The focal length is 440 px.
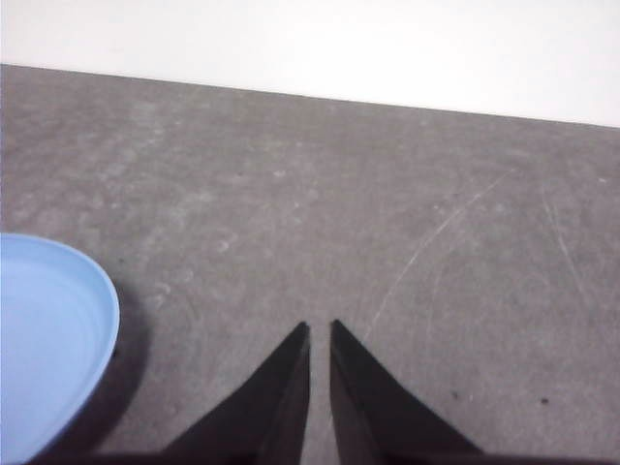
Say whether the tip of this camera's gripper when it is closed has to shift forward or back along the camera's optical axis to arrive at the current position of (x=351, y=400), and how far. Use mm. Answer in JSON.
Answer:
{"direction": "back", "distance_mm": 37}

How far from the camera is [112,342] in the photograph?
0.744 ft

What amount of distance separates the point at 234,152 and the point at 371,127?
20.9 centimetres

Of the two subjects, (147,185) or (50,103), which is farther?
(50,103)

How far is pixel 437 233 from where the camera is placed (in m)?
0.391

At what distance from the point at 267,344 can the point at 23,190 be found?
278mm

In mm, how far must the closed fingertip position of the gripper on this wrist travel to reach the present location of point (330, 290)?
192

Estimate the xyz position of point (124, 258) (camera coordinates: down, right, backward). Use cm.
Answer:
(2.0, -14.3, -32.4)

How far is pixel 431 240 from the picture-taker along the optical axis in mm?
381

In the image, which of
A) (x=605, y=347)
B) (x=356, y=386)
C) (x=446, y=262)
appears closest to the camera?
(x=356, y=386)

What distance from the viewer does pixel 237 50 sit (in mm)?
646

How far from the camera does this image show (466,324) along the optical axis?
0.300 metres

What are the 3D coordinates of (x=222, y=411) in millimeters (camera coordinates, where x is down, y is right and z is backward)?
(32, -17, -78)

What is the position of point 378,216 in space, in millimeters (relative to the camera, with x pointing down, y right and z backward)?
(-14, 57, -407)

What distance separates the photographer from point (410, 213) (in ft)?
1.365

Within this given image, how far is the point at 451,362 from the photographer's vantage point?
270 mm

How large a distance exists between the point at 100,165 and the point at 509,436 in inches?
16.41

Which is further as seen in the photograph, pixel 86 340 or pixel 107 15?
pixel 107 15

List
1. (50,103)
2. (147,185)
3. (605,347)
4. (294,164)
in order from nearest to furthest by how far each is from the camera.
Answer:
(605,347) → (147,185) → (294,164) → (50,103)

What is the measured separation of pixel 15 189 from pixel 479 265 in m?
0.403

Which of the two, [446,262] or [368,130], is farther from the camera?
[368,130]

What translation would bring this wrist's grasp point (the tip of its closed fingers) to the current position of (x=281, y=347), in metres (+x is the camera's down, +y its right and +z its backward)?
(-0.002, -0.010, 0.019)

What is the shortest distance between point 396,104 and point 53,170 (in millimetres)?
476

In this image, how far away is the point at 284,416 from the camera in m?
0.081

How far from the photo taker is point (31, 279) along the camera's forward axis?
283 mm

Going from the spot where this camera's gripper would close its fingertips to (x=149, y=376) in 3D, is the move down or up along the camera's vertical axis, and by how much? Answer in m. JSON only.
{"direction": "down", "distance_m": 0.051}

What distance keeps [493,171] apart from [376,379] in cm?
47.9
